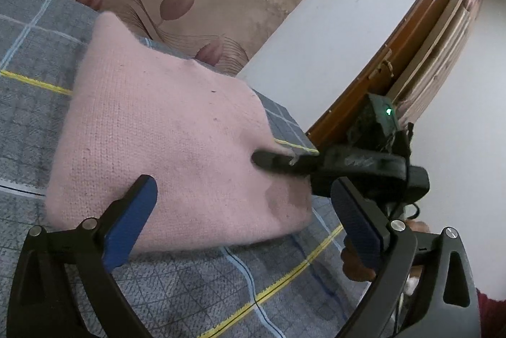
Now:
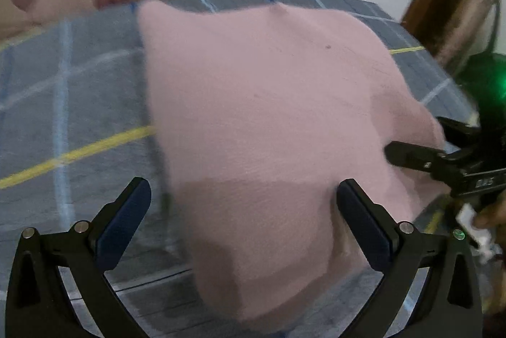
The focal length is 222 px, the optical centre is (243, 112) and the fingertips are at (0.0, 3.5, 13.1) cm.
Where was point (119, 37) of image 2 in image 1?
[78, 28]
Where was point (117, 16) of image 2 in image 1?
[85, 13]
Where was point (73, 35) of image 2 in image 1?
[51, 4]
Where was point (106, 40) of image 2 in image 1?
[69, 25]
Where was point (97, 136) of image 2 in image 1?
[33, 74]
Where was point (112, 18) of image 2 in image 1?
[82, 13]
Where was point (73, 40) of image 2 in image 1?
[48, 7]
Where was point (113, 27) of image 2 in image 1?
[79, 19]
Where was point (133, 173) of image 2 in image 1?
[46, 110]
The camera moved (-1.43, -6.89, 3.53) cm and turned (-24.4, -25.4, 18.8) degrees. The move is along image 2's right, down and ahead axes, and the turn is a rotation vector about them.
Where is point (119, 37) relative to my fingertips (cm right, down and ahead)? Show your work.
Same point in image 1: (78, 28)
Lens distortion: too large to triangulate
Depth by eye ≈ 22.5 cm
Right of the camera ≈ -14.8 cm
Down from the camera ≈ -9.0 cm
From the fingertips = (right, down, depth) - fingertips = (-14.8, -9.0, 22.5) - (0.0, 3.5, 13.1) = (-14.8, -12.5, 9.4) cm
Would the fingertips close on that exact spot? no
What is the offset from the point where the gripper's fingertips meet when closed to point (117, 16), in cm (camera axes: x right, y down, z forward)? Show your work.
Same point in image 1: (85, 13)
Lens distortion: too large to triangulate
Depth by eye ≈ 23.8 cm
Right of the camera ≈ -16.6 cm
Down from the camera ≈ -12.6 cm
From the fingertips = (right, down, depth) - fingertips = (-16.6, -12.6, 23.8) - (0.0, 3.5, 13.1) = (-16.6, -16.1, 10.7) cm
Would the fingertips close on that exact spot? no
